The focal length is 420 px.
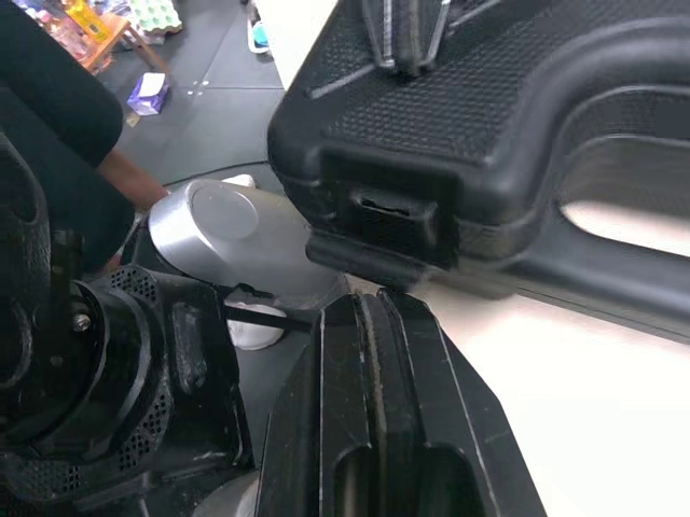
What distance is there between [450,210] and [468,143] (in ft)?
0.039

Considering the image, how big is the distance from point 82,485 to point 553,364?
22.8cm

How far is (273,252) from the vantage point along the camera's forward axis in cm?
34.5

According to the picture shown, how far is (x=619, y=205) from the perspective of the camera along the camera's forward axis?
0.104m

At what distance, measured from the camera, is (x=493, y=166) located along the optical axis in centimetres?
6.8

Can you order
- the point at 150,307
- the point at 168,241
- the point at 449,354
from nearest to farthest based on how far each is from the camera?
1. the point at 449,354
2. the point at 150,307
3. the point at 168,241

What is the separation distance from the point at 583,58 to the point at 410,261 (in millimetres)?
49

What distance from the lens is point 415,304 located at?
7.6 cm

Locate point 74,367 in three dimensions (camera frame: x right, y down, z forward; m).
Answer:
(-0.113, 0.045, 0.175)

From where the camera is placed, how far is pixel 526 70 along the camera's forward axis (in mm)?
73

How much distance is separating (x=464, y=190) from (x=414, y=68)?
1.06 inches

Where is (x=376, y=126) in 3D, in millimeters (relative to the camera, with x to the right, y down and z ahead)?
(6, -26, 81)

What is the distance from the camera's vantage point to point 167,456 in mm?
220

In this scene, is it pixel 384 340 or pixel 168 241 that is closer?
pixel 384 340

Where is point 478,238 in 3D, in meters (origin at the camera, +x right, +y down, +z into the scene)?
(0.024, -0.004, 0.079)

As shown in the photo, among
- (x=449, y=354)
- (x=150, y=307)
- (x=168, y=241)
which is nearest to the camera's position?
(x=449, y=354)

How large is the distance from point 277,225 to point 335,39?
26.9 cm

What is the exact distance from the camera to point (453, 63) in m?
0.079

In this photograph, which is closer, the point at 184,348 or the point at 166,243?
the point at 184,348

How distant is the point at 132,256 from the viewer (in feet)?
1.073

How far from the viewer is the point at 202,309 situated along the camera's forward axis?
10.63 inches

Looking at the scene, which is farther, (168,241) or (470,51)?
(168,241)

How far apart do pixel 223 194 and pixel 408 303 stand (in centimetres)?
29.0
